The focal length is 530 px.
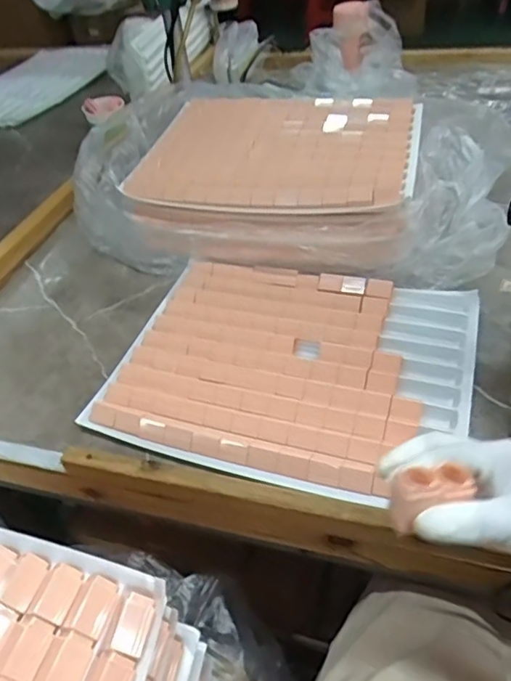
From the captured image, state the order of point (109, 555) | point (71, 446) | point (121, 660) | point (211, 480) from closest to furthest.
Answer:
point (121, 660) < point (211, 480) < point (71, 446) < point (109, 555)

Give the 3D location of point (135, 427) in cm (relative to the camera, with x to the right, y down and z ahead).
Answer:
(-12.7, 9.2, 56.4)

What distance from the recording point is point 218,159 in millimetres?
765

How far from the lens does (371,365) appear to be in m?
0.578

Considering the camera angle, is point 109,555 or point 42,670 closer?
point 42,670

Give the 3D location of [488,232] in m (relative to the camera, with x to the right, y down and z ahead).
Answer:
(0.306, -0.142, 0.703)

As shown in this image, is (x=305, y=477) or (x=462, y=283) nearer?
(x=305, y=477)

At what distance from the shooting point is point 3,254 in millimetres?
737

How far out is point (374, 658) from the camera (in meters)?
0.484

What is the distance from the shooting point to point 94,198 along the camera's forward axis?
2.583 ft

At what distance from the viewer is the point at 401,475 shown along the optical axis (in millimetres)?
327

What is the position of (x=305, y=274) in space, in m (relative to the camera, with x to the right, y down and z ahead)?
(0.065, -0.086, 0.699)

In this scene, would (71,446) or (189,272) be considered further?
(189,272)

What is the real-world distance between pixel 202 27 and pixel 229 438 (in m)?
1.143

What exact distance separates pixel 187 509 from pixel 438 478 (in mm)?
286

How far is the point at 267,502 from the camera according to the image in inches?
19.09

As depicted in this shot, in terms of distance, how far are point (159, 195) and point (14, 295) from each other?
0.250m

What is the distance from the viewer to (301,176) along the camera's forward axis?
661 mm

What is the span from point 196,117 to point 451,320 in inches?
20.03

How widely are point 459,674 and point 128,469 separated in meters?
0.346

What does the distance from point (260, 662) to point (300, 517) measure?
272mm

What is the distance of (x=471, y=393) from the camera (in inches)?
21.98

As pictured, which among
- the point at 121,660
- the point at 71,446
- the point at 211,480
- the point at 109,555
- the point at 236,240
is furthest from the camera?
the point at 236,240
